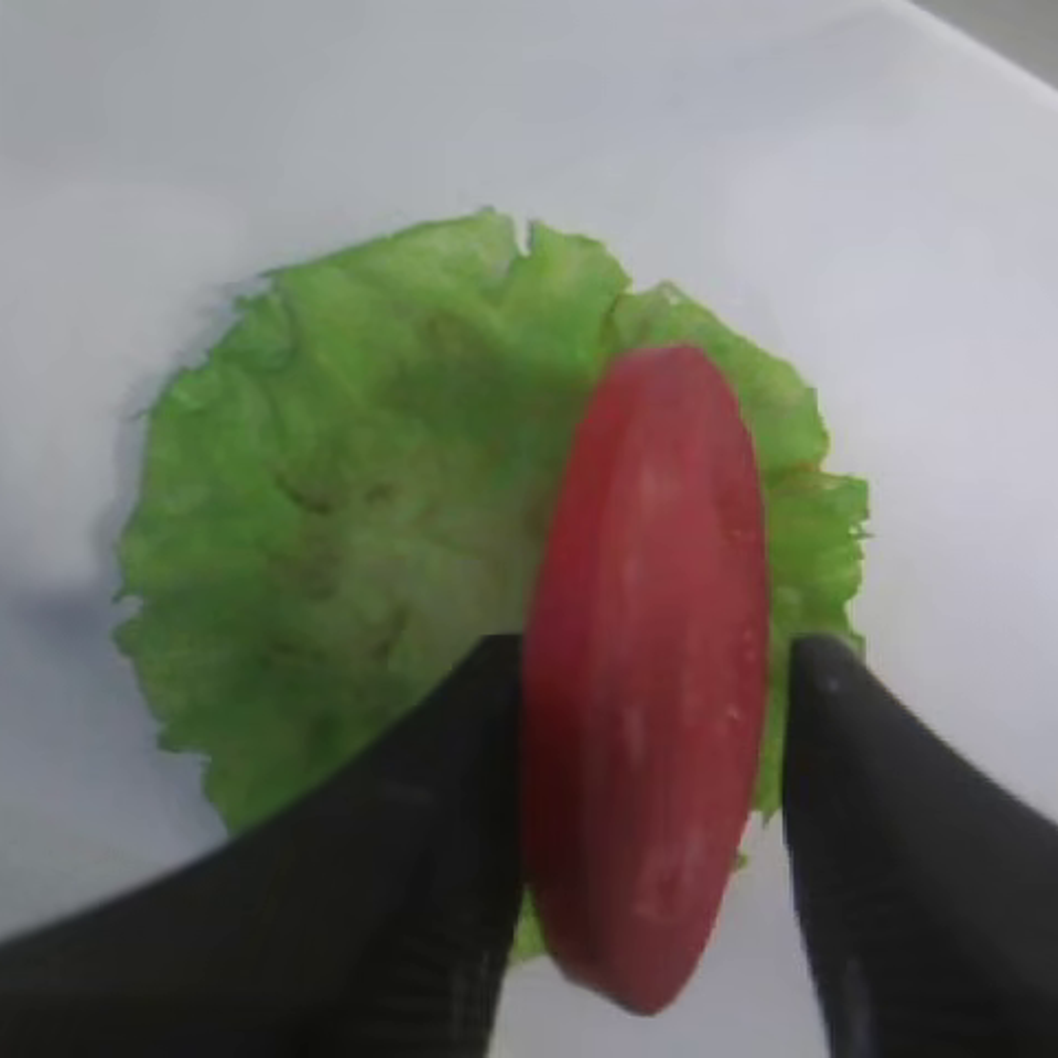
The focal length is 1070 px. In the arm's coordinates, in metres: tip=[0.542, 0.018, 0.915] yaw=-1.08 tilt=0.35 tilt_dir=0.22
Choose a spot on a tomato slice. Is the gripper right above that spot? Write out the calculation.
Tomato slice: at (646, 761)
Where the gripper would land: (665, 716)
Offset right in the picture ~ -0.003 m
Offset up in the picture ~ 0.001 m
Picture right, in the arm's axes = (cos(yaw), sin(yaw)) = (cos(-1.08), sin(-1.08)) = (0.471, -0.882)
Picture up, in the arm's axes = (-sin(yaw), cos(yaw)) = (0.882, 0.471)
Move = offset right * picture right + offset up * picture up = -0.003 * (0.471, -0.882) + 0.001 * (0.882, 0.471) = (-0.001, 0.003) m
New position = tip + move = (0.542, 0.018) + (-0.001, 0.003) = (0.541, 0.021) m
Length of the move = sqrt((-0.001)**2 + 0.003**2) = 0.003 m
Lined up (within 0.02 m)? 0.003 < 0.02, so yes
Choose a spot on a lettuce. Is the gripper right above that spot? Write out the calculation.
Lettuce: at (336, 574)
Where the gripper would land: (665, 716)
Offset right in the picture ~ -0.047 m
Offset up in the picture ~ 0.010 m
Picture right, in the arm's axes = (cos(yaw), sin(yaw)) = (cos(-1.08), sin(-1.08)) = (0.471, -0.882)
Picture up, in the arm's axes = (-sin(yaw), cos(yaw)) = (0.882, 0.471)
Move = offset right * picture right + offset up * picture up = -0.047 * (0.471, -0.882) + 0.010 * (0.882, 0.471) = (-0.013, 0.046) m
New position = tip + move = (0.542, 0.018) + (-0.013, 0.046) = (0.529, 0.064) m
Length of the move = sqrt((-0.013)**2 + 0.046**2) = 0.048 m
Lined up (within 0.02 m)? 0.048 >= 0.02, so no
